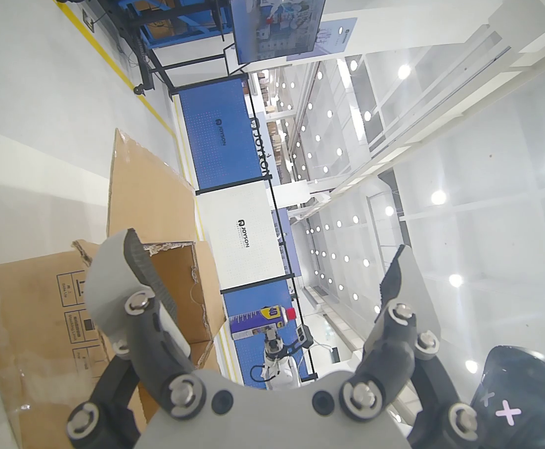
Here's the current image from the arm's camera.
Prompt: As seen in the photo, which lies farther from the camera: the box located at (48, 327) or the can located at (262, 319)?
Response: For the box located at (48, 327) versus the can located at (262, 319), the deeper object is the can.

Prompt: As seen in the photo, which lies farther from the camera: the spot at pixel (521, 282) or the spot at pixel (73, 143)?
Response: For the spot at pixel (521, 282) versus the spot at pixel (73, 143), the deeper object is the spot at pixel (521, 282).

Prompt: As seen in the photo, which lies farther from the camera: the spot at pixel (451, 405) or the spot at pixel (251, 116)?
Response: For the spot at pixel (451, 405) versus the spot at pixel (251, 116), the deeper object is the spot at pixel (251, 116).

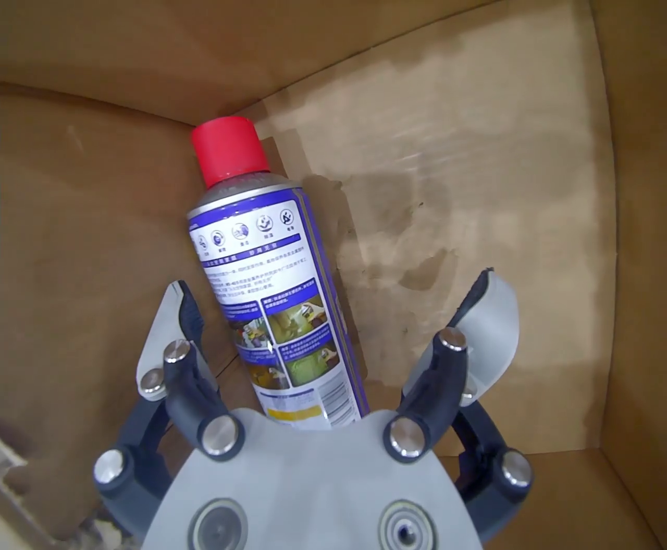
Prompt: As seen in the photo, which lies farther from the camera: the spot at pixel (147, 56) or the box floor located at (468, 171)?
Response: For the spot at pixel (147, 56) versus the box floor located at (468, 171), the deeper object is the box floor located at (468, 171).

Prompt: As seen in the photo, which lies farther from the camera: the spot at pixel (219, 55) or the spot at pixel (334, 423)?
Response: For the spot at pixel (219, 55) versus the spot at pixel (334, 423), the deeper object is the spot at pixel (334, 423).

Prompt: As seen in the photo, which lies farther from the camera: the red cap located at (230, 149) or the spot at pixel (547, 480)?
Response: For the red cap located at (230, 149) versus the spot at pixel (547, 480), the deeper object is the spot at pixel (547, 480).

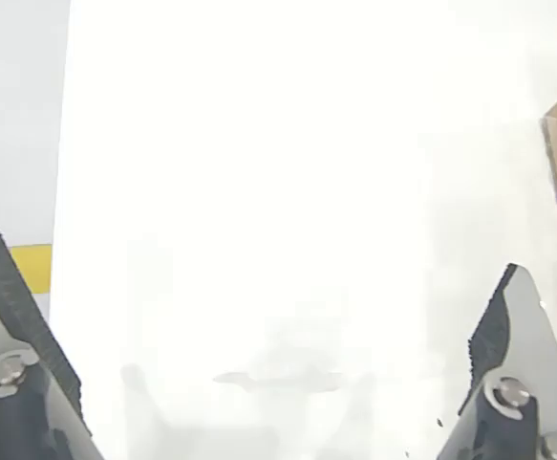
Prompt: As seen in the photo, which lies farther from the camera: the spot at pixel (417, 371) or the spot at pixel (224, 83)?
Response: For the spot at pixel (417, 371) versus the spot at pixel (224, 83), the deeper object is the spot at pixel (224, 83).

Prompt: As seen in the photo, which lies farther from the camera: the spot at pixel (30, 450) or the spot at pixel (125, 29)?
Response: For the spot at pixel (30, 450) versus the spot at pixel (125, 29), the deeper object is the spot at pixel (125, 29).

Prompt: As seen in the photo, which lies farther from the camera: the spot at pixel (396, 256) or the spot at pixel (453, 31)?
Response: For the spot at pixel (396, 256) versus the spot at pixel (453, 31), the deeper object is the spot at pixel (453, 31).

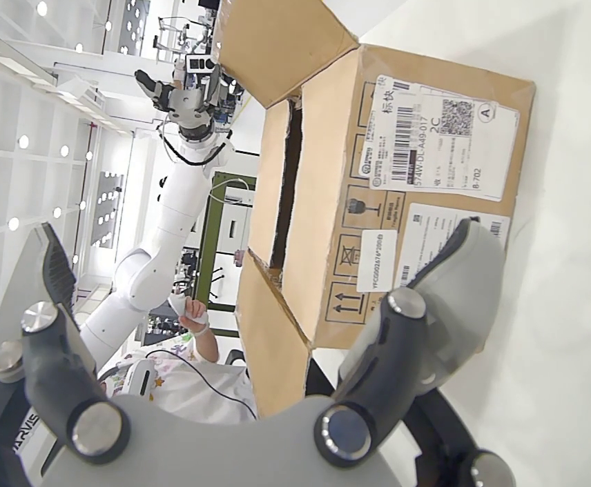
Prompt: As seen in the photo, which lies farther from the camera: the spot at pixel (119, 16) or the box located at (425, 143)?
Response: For the spot at pixel (119, 16) versus the box located at (425, 143), the deeper object is the spot at pixel (119, 16).

